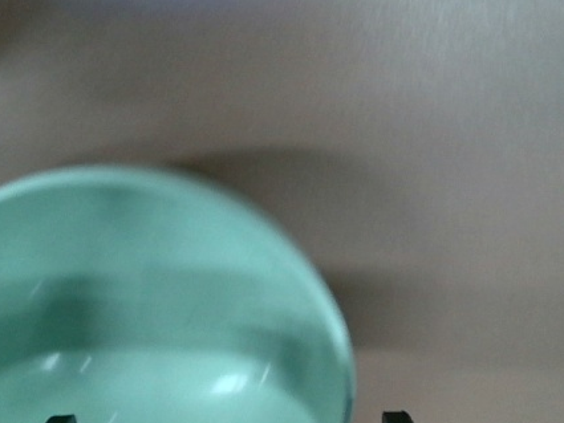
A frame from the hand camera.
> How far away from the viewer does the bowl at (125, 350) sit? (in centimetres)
~20.3 cm
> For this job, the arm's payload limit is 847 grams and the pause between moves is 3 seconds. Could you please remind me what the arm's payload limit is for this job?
The arm's payload limit is 847 grams.
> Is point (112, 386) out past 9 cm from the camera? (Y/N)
Y
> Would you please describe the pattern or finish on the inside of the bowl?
Plain and glossy, with no pattern
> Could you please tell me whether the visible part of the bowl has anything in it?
The visible part of the bowl looks empty.
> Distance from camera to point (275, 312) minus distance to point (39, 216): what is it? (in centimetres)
~2.6 cm
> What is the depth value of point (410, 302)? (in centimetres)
~20.2 cm
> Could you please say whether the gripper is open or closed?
The gripper is open.
